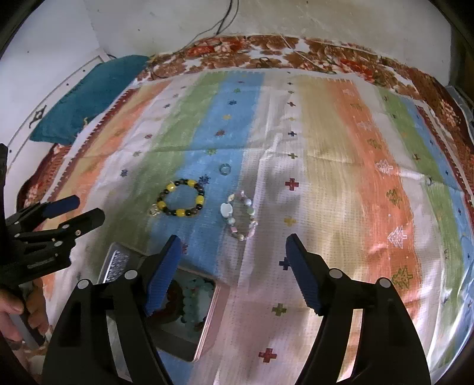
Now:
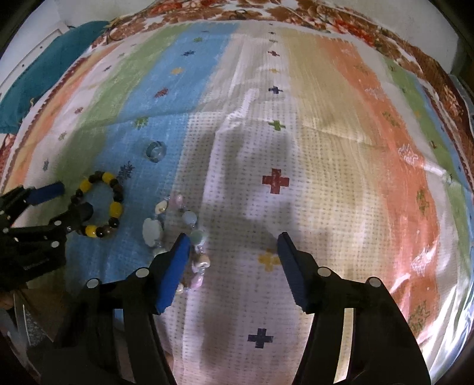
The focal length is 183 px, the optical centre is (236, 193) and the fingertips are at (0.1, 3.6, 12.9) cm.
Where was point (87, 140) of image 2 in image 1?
[165, 159]
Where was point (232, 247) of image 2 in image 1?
[270, 216]
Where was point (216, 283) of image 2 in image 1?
[262, 234]
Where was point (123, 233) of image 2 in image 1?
[204, 212]
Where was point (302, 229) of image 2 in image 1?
[305, 207]
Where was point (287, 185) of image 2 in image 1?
[298, 186]
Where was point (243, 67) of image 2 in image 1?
[272, 116]
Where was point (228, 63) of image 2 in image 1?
[262, 113]
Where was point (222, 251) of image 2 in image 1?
[264, 218]
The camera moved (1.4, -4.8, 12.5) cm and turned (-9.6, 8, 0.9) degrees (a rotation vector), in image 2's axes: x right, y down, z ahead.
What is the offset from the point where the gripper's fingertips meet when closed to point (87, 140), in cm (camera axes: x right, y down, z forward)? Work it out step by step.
Same point in image 1: (165, 159)
Lens distortion: too large to triangulate
Estimated depth ≈ 17.4 cm
Right of the camera ≈ -19.7 cm
Down from the camera ≈ -7.0 cm
Offset = (right, down, depth) - fingertips = (-19.7, -7.0, 17.4) - (0.1, 3.6, 12.9) = (-19.8, -10.6, 4.5) cm
Between the fingers? no
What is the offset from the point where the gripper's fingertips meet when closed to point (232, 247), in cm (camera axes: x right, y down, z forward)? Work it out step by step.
Same point in image 1: (270, 216)
Lens distortion: small
Without the rotation = (270, 216) rotated by (9.6, -8, -0.9) degrees = (244, 185)
Shift in y = 185 - 247 = -62 px
Pixels from centre = 185 - 193 = -8 px
Depth = (focal length · move down - pixels from centre · move ahead) / shift = (183 · (-4.8) - (-8) · 12.5) / (-62) = (-878.4 - (-100)) / (-62) = -778.4 / (-62) = 12.6 cm
Right of the camera = (x - centre x) · depth / focal length = (232 - 236) · 12.6 / 183 = -0.3 cm
Down from the camera = (y - centre y) · depth / focal length = (247 - 193) · 12.6 / 183 = 3.7 cm
Offset = (right, down, depth) - fingertips = (-0.3, 3.7, 12.6) - (0.1, 3.6, 12.9) = (-0.4, 0.1, -0.3) cm
Between the fingers? yes
